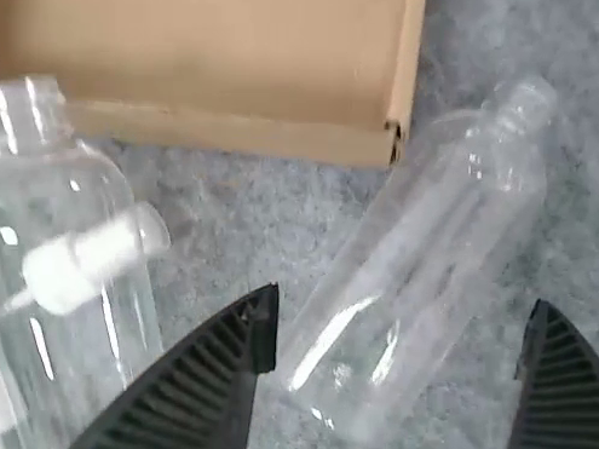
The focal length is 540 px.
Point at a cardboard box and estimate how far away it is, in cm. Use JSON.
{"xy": [268, 40], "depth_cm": 19.5}
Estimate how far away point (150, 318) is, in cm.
18.7
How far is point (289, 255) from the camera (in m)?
0.185
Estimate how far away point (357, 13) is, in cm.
19.1
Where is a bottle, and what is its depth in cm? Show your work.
Pixel: (380, 322)
Endpoints: (318, 418), (545, 84)
Size in the image = √((545 - 318)² + (418 - 84)²) = 404 px
Physical size ≈ 13.3 cm
Depth = focal length × physical size / size in the image = 540 × 13.3 / 404 = 17.8 cm
